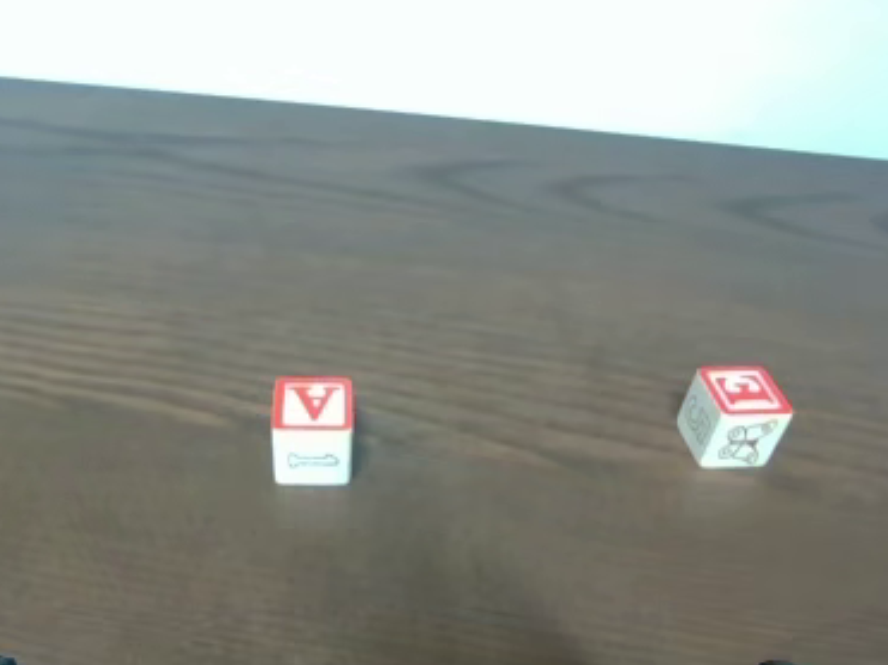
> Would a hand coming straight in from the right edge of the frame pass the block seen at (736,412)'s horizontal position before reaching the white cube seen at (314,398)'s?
Yes.
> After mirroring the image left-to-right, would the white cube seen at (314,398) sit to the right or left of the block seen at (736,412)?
Right.
